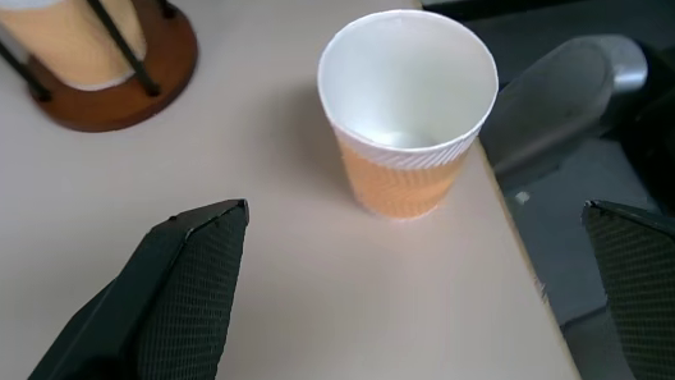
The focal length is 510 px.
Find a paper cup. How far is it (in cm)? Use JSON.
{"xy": [407, 79], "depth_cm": 24.5}
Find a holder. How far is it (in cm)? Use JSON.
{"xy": [160, 77], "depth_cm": 29.4}
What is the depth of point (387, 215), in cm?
25.6
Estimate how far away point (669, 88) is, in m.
0.41
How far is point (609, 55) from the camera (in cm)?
44.7
